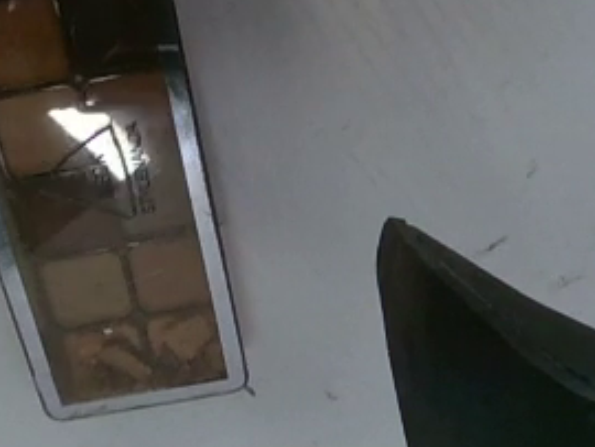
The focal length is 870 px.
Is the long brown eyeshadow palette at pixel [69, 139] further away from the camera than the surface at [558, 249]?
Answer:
Nope
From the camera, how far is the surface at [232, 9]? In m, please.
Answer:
Approximately 0.178 m
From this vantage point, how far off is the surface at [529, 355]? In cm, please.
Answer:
Approximately 9.2 cm
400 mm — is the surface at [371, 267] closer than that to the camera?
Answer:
Yep
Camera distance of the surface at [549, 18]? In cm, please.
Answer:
Approximately 19.0 cm
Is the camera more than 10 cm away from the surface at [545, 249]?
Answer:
Yep
